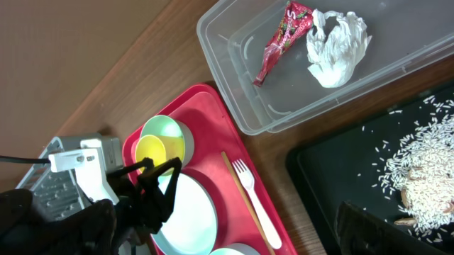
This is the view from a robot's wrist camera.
Operator: Which half of the frame is the better place to drop a tool that must not touch the red wrapper, right or left?
Robot: left
Operator: Looking at a transparency of this image from the side where it reads correctly, is the white napkin located at (335, 56) to the right or left?
Robot: right
Operator: If the image were rotated a full 360 degrees, which side would the red wrapper be on, right or left?
Robot: right
Operator: Which way must the camera pan, right or left, for the white napkin located at (335, 56) to arrive at the middle of the frame?
Robot: right
